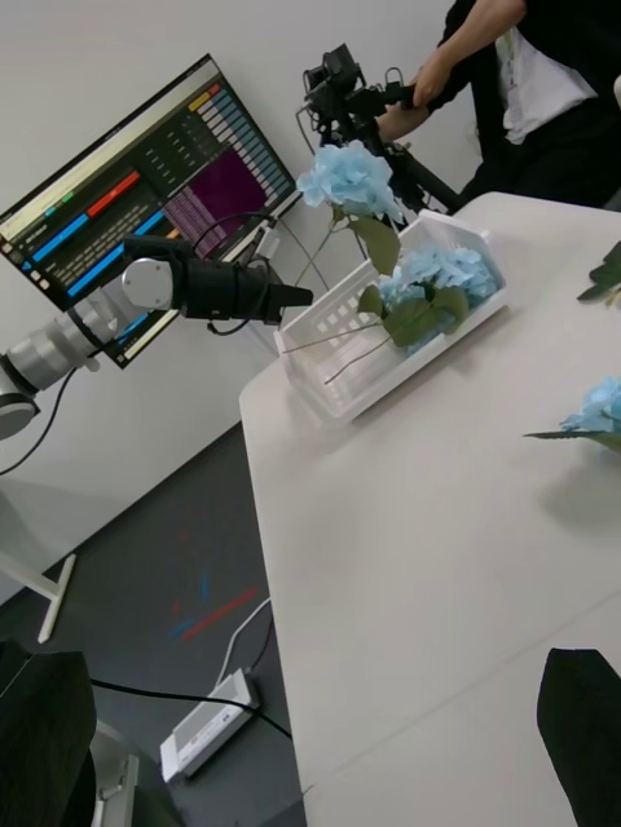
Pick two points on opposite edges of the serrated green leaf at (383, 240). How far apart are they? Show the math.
Physical size ≈ 4.6 cm
Endpoints: (367, 250), (396, 233)
Size in the image = √((396 - 367)² + (250 - 233)²) = 34 px
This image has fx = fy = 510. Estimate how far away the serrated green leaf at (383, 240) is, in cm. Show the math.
Distance = focal length × physical size / size in the image = 510 × 4.6 / 34 = 69.0 cm
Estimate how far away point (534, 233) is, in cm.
86.6
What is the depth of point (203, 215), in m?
2.02
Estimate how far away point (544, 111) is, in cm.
135.0
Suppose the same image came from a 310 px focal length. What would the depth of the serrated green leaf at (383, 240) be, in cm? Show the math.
Distance = focal length × physical size / size in the image = 310 × 4.6 / 34 = 41.9 cm
